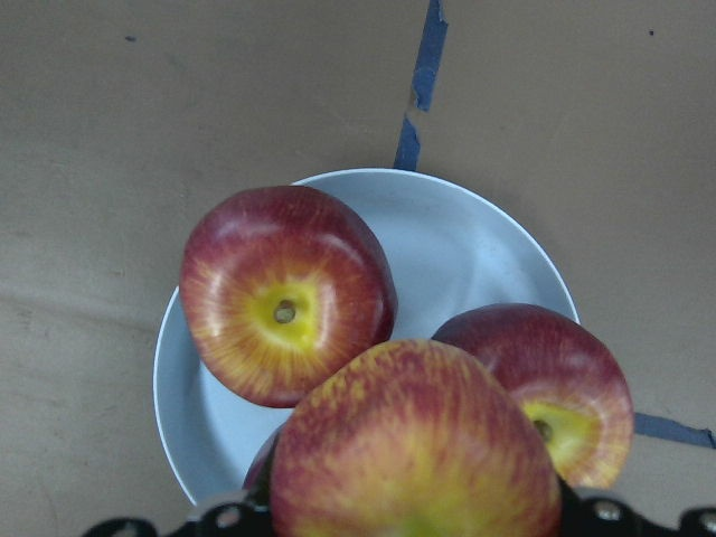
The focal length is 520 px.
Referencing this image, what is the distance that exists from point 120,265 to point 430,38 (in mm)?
170

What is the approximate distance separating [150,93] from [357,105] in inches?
3.54

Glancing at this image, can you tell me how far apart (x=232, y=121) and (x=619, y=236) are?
7.14 inches

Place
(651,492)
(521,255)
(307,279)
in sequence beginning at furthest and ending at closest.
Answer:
1. (651,492)
2. (521,255)
3. (307,279)

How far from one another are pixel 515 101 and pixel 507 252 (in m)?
0.067

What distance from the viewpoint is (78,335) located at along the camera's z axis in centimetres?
23.3

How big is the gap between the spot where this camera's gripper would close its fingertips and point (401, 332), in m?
0.079

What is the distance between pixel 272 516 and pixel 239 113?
0.170 meters

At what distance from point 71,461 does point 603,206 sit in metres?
0.271

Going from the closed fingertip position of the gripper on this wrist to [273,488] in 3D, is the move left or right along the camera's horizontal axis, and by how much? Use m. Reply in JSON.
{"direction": "left", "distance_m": 0.031}

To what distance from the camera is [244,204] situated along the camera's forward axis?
0.552 ft

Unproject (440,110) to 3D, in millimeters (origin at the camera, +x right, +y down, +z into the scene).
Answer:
(33, -68, 228)

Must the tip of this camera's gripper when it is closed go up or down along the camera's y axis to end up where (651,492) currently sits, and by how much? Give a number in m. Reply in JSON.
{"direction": "down", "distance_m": 0.050}

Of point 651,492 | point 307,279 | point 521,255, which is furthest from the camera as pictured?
point 651,492

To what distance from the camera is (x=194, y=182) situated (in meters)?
0.228

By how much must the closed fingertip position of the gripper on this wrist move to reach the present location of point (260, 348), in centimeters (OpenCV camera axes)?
(-4.4, -3.4, 0.4)

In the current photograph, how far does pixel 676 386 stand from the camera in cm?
24.3

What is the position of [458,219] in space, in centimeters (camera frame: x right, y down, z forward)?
(4.0, -1.9, 22.1)

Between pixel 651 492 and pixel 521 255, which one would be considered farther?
pixel 651 492

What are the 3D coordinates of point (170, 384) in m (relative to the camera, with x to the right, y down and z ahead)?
(-0.083, 0.051, 0.221)

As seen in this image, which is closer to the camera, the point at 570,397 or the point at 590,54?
the point at 570,397

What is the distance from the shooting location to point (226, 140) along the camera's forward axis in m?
0.227

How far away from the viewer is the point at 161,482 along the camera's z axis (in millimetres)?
241

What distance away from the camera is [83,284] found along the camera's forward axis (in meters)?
0.231

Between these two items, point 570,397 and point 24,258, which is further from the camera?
point 24,258

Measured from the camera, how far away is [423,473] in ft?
0.326

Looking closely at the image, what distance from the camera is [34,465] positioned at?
0.783 ft
